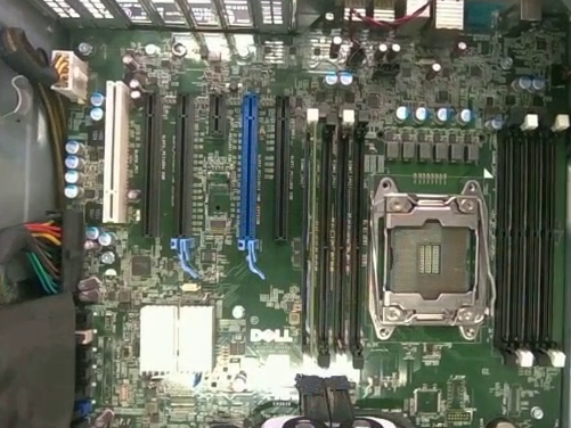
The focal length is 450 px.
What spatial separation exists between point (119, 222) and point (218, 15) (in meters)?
0.139

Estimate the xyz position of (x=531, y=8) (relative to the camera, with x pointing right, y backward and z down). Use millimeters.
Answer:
(151, -269, -126)

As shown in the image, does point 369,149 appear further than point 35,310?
Yes

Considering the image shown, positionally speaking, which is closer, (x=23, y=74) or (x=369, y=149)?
(x=23, y=74)

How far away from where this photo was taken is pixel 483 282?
28.7cm

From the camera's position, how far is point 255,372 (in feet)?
0.942

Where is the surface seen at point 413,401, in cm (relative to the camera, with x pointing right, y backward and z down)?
(8.4, -28.7, 12.3)

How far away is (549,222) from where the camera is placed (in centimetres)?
28.7

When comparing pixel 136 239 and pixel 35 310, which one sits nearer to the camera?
pixel 35 310

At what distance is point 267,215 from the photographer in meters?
0.290

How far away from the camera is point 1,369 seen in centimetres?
19.8

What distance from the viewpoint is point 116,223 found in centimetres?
28.9

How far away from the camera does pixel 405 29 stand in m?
0.285

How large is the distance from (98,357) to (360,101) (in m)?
0.236

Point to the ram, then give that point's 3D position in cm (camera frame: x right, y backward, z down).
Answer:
[312,241], at (1.8, -28.8, 1.8)

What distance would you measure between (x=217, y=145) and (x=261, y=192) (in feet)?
0.138

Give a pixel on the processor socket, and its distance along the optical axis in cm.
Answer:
(430, 250), 28.7 cm

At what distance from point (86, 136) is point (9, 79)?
0.056 meters

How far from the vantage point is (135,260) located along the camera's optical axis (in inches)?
11.38
